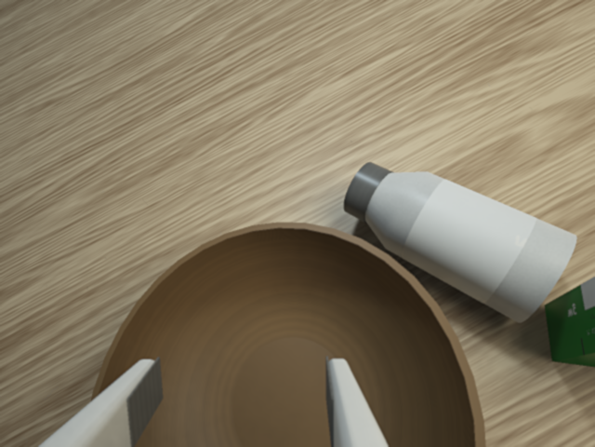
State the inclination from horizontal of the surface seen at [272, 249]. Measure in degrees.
67°
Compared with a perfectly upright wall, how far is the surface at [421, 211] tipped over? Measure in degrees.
71°
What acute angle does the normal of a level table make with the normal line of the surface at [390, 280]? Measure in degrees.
73°
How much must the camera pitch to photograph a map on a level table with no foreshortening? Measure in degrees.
29°
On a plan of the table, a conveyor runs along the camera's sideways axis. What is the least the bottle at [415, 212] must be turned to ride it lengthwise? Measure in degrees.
37°
